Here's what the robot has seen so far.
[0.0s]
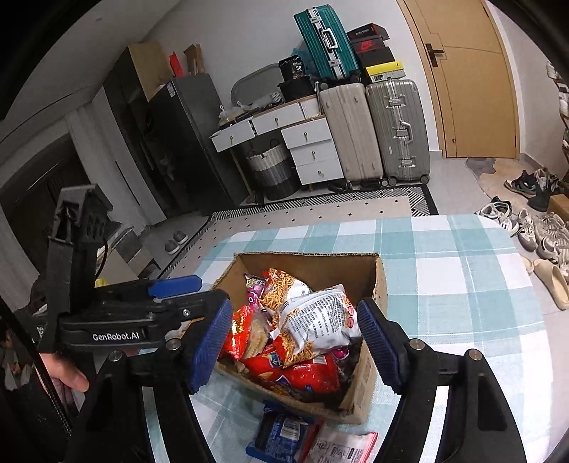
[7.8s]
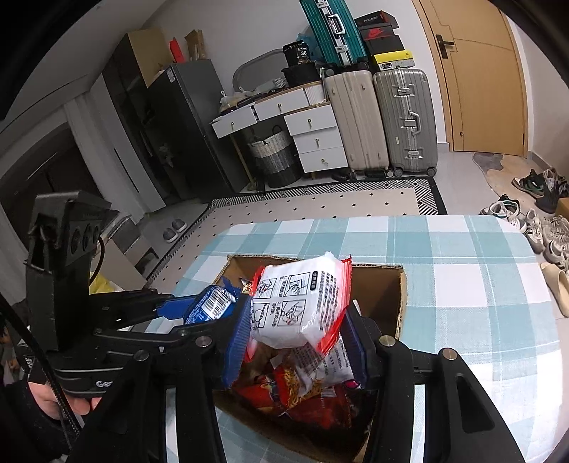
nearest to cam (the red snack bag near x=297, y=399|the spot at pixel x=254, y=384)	the red snack bag near x=297, y=399
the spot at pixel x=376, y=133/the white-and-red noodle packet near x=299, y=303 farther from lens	the spot at pixel x=376, y=133
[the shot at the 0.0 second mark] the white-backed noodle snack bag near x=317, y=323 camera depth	16.8 centimeters
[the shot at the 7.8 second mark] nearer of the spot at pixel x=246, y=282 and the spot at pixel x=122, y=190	the spot at pixel x=246, y=282
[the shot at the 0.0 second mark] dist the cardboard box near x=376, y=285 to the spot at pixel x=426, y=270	16.8 centimeters
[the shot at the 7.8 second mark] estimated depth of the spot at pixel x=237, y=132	171.3 centimeters
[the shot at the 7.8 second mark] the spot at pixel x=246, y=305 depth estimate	10.6 centimeters
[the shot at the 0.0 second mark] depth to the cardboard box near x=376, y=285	18.0 centimeters
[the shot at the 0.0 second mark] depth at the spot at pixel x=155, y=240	232.2 centimeters
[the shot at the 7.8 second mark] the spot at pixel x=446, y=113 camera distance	128.0 centimeters
